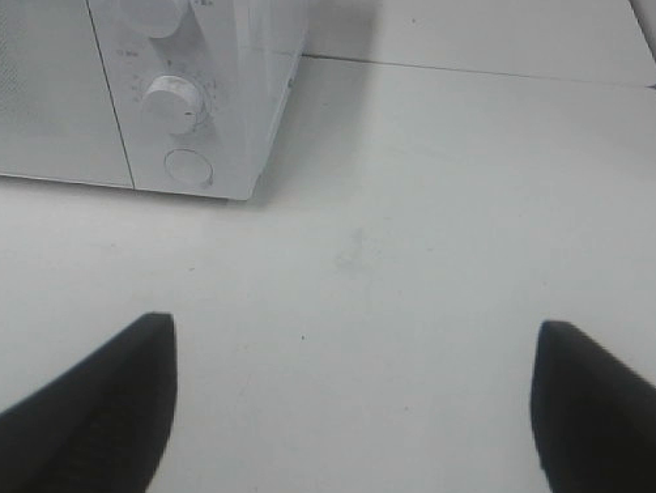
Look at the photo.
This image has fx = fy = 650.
| shift to point the jaws at the round button at (x=154, y=4) | Left by 11.6 cm / up by 3.8 cm |
| end-effector offset to the microwave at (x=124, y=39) | Left by 14.6 cm / up by 1.4 cm / forward by 33.2 cm |
| fingertips to the round button at (x=154, y=4) along approach axis | 30.2 cm |
